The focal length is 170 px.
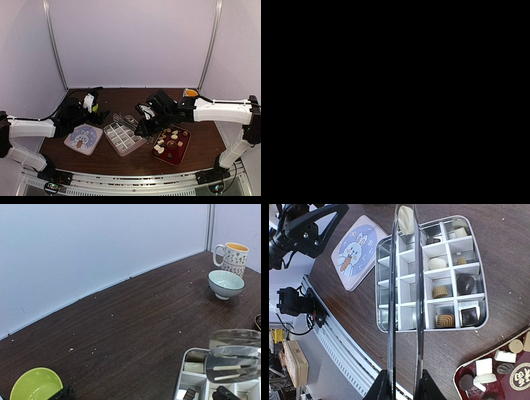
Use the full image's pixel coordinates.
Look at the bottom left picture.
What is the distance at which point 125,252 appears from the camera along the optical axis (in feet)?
1.840

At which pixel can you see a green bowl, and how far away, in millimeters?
(33,390), 251 millimeters

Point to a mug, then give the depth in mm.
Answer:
(232, 257), 464 mm

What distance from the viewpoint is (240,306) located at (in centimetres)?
40.0

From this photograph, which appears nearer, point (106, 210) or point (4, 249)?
point (4, 249)

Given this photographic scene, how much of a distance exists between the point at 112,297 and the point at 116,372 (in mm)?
253

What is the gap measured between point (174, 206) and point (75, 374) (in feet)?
2.174

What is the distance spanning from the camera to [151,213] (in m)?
0.542

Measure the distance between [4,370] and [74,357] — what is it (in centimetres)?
20.4

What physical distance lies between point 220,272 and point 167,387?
37.9 centimetres

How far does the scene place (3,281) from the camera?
1.230ft

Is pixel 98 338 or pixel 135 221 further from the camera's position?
pixel 135 221

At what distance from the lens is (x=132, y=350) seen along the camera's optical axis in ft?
1.103

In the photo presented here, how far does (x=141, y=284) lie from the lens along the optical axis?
21.37 inches

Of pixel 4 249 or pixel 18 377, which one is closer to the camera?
pixel 18 377

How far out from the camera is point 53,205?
0.368m

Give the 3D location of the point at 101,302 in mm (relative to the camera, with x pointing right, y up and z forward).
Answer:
(-86, -2, 487)

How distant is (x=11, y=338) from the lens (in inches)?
15.79

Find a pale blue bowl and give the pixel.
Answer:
[225,283]

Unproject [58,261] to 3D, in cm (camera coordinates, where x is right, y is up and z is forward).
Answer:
(-21.3, 12.1, 45.0)
